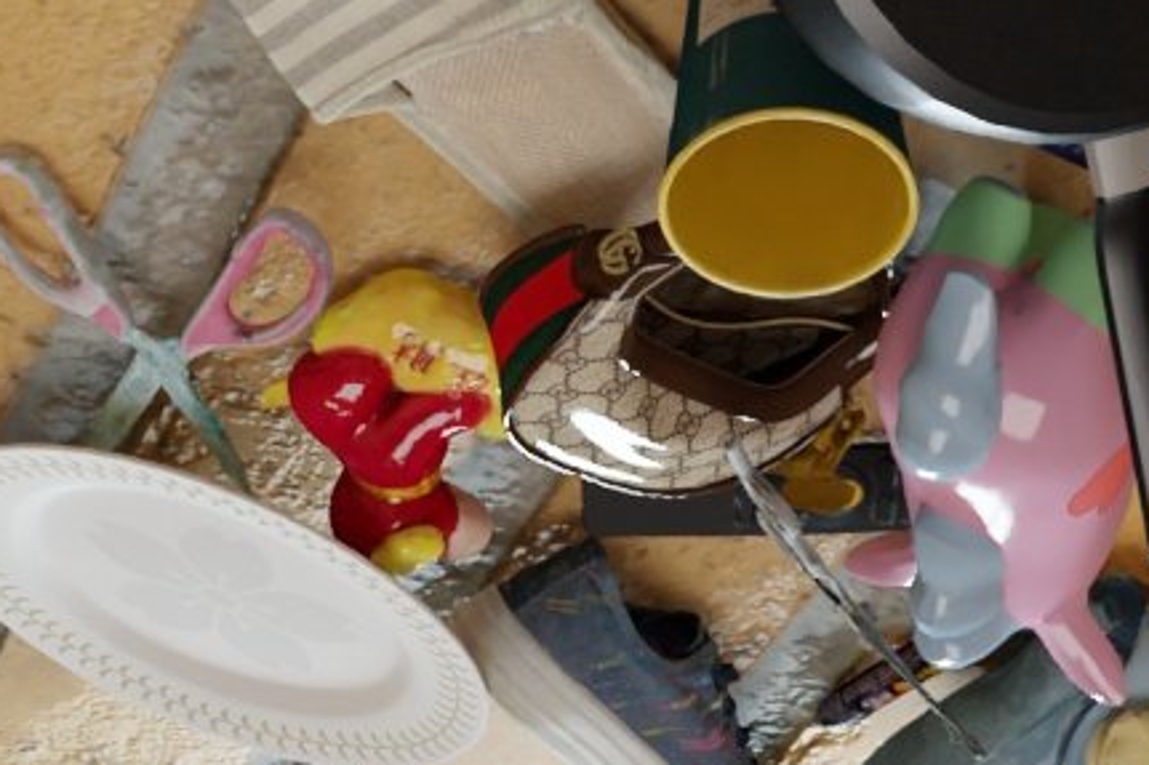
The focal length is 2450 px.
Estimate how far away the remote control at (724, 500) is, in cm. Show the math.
Edge pixels: (582, 521), (902, 486)
Actual size across the line of sight ≈ 13.0 cm
Size in pixels = sqrt((902 - 582)^2 + (521 - 486)^2) = 322 px
Distance from the camera = focal length * actual size / size in pixels = 2450 * 13.0 / 322 = 98.9 cm
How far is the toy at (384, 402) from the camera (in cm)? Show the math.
Edge pixels: (397, 266), (397, 575)
Actual size across the line of sight ≈ 11.8 cm
Size in pixels = 575 - 266 = 309 px
Distance from the camera = focal length * actual size / size in pixels = 2450 * 11.8 / 309 = 93.6 cm
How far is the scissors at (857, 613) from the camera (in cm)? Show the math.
Edge pixels: (726, 448), (977, 760)
Actual size across the line of sight ≈ 14.8 cm
Size in pixels = sqrt((977 - 726)^2 + (760 - 448)^2) = 400 px
Distance from the camera = focal length * actual size / size in pixels = 2450 * 14.8 / 400 = 90.7 cm
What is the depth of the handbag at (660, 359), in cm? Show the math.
Edge pixels: (479, 304), (887, 304)
Actual size across the line of sight ≈ 14.7 cm
Size in pixels = 887 - 479 = 408 px
Distance from the camera = focal length * actual size / size in pixels = 2450 * 14.7 / 408 = 88.3 cm
